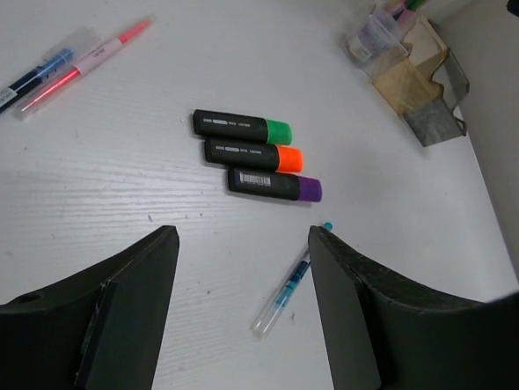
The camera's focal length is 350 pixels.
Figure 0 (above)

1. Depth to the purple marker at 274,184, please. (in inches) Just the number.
12.8
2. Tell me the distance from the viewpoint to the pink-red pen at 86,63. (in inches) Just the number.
10.1
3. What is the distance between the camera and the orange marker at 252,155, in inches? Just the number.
12.6
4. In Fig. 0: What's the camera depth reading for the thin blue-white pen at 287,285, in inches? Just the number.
12.3
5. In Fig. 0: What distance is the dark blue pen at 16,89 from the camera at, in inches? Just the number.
8.7
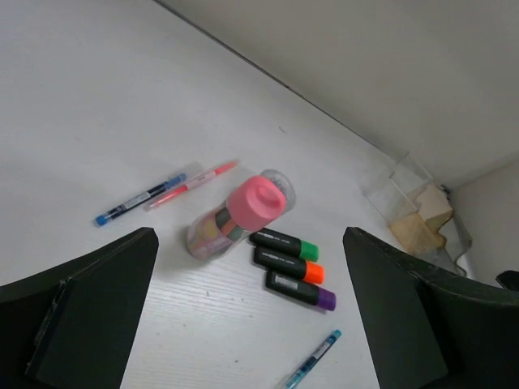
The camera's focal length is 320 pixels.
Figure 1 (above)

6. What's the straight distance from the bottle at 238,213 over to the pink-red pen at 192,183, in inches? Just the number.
5.1
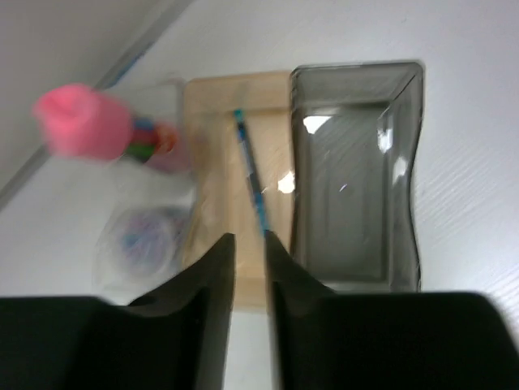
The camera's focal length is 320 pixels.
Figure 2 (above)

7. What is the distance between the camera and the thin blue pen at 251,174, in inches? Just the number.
11.3
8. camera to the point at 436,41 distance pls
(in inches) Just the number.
9.7
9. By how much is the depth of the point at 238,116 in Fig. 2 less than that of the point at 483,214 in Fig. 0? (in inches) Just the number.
13.8
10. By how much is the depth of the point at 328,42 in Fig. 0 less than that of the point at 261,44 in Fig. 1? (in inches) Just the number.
3.1
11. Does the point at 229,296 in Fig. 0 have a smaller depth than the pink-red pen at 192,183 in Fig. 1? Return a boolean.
true
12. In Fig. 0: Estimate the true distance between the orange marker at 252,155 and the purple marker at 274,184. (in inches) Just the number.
1.3
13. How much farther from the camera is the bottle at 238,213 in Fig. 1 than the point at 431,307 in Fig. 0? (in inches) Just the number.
8.0
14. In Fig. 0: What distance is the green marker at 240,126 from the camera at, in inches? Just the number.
12.6
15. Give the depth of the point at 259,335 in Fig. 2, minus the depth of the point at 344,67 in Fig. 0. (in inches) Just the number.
-8.2
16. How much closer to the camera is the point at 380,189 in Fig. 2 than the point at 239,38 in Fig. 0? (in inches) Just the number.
4.7
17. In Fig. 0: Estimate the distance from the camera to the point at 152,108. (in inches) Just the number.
11.3
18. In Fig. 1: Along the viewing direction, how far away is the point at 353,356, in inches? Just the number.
16.4
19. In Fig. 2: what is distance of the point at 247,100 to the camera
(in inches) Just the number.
10.5
